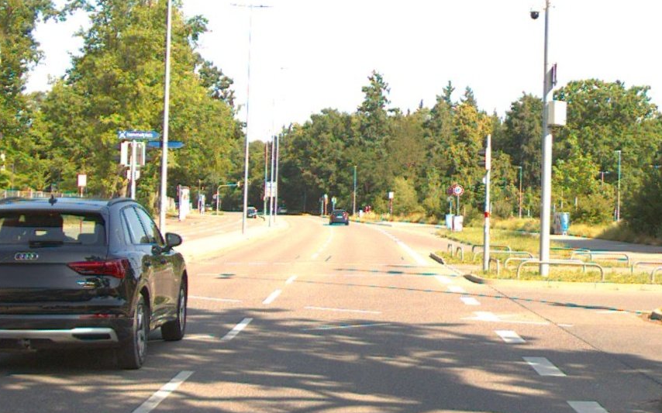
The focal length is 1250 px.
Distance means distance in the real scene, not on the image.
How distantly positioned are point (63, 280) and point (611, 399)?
15.5ft

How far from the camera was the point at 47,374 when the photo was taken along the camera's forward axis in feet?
38.0

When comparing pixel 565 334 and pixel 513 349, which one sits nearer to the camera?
pixel 513 349

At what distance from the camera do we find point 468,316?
18.2 meters

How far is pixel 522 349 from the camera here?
1378 cm

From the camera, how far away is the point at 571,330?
16100mm

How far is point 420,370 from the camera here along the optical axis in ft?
39.3

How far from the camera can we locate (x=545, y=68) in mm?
27994

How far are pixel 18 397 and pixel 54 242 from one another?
142 centimetres

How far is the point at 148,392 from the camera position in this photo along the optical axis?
10348 millimetres

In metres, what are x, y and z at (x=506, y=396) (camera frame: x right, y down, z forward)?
(1.46, 1.50, 10.33)

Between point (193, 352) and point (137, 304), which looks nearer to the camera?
point (137, 304)

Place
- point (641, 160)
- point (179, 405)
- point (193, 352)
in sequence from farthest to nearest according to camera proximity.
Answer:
point (641, 160), point (193, 352), point (179, 405)

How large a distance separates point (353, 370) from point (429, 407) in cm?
222

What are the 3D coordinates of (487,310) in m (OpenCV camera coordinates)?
(2.43, 1.52, 19.21)

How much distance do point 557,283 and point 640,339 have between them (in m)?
11.2

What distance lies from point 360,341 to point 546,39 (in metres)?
15.2

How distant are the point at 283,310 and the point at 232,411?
9575 millimetres

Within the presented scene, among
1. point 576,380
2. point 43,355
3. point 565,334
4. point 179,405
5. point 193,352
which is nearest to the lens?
point 179,405

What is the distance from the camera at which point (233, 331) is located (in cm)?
1574

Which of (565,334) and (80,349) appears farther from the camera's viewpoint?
(565,334)

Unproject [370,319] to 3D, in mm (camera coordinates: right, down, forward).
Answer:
(555, 1512, 17594)

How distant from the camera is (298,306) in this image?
1980cm
